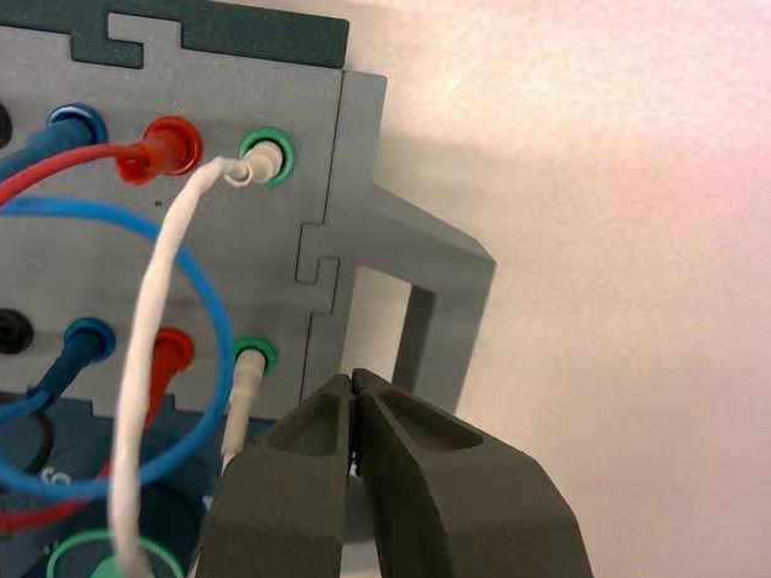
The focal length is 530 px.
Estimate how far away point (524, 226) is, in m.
0.239
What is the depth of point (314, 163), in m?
0.141
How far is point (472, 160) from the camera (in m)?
0.228
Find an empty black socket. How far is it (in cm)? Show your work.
Location: (4, 329)
Opposite edges: (6, 308), (6, 354)
Apparent size = 354 - 308 = 46 px
Actual size ≈ 1.4 cm
Depth = focal length * actual size / apparent size = 530 * 1.4 / 46 = 16.1 cm
